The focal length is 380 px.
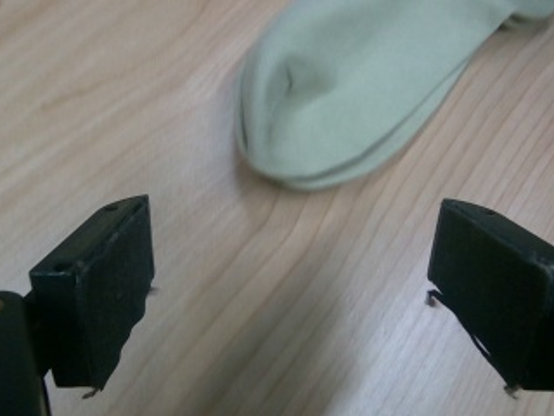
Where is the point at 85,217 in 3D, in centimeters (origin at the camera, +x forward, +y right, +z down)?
(13.4, -7.0, 0.3)

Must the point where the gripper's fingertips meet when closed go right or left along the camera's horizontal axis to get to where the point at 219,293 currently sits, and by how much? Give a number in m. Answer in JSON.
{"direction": "left", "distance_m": 0.024}

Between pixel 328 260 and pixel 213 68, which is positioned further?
pixel 213 68

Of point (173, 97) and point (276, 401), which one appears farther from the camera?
point (173, 97)

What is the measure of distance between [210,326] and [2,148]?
0.11 metres

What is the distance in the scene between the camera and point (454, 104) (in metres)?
0.17

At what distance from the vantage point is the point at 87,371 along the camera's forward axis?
67mm

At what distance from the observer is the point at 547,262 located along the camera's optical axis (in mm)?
67

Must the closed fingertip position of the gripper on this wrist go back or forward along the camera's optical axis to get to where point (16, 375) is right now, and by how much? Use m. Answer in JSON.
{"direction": "back", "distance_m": 0.066}

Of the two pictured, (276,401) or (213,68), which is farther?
(213,68)

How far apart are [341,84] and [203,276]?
99 millimetres

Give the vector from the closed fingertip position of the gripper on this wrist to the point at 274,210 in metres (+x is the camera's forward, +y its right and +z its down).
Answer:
(0.030, -0.005, -0.007)

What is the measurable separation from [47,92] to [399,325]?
6.49 inches

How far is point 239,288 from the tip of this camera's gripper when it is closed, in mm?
32

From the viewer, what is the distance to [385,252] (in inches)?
5.63

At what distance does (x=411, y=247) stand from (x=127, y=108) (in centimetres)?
12.6

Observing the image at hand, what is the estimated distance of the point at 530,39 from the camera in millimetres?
191

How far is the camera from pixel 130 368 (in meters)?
0.12

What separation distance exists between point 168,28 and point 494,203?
16.0cm

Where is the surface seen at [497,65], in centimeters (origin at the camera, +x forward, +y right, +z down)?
(18.3, 10.5, -6.8)

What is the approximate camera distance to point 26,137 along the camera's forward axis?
14.2 cm

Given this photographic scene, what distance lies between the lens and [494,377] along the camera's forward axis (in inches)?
5.18

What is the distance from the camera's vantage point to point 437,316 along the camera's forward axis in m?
0.14

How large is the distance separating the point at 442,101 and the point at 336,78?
1.98 inches

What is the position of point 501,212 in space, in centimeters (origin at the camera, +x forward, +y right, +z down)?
(15.5, 9.0, 0.2)
